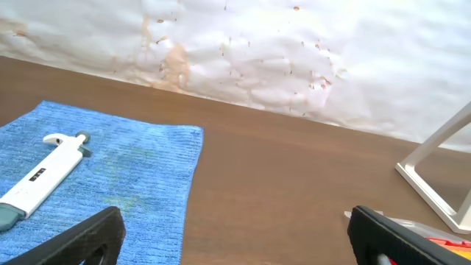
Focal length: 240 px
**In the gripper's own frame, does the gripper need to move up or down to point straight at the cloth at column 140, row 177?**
down

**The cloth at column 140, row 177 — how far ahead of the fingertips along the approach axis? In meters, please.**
~0.190 m

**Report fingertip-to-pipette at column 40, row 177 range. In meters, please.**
~0.280 m

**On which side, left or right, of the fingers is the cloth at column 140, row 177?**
left

